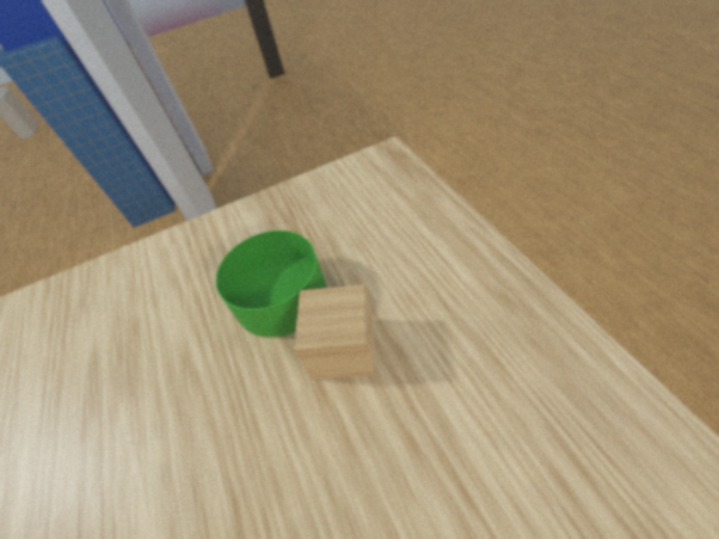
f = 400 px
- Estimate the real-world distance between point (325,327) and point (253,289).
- 95 mm
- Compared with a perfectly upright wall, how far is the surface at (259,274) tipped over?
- 89°
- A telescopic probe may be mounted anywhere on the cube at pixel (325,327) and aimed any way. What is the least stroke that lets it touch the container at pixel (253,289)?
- 4 mm
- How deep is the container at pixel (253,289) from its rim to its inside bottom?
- 28 mm
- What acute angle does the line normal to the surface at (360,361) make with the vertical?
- 90°
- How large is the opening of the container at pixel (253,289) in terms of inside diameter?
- 70 mm
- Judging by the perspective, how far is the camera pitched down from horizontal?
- 50°
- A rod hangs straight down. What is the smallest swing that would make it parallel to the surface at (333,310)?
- 90°
